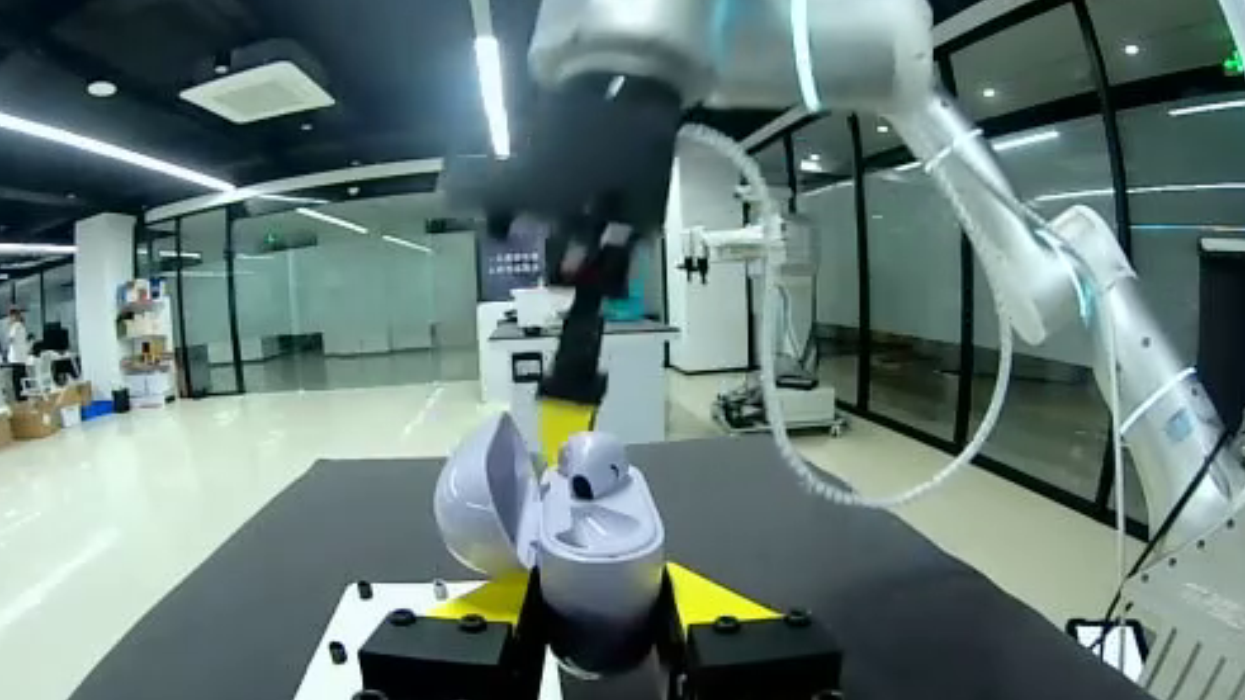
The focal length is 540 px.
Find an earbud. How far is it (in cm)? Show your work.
Location: (594, 462)
Edges: (577, 434), (610, 491)
Size in pixels = √((610 − 577)² + (491 − 434)²) = 66 px
Physical size ≈ 1.4 cm
Distance = focal length × physical size ÷ size in pixels = 540 × 1.4 ÷ 66 = 11.5 cm
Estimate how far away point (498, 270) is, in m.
4.167
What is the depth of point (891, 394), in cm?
321.3
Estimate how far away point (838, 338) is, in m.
3.717
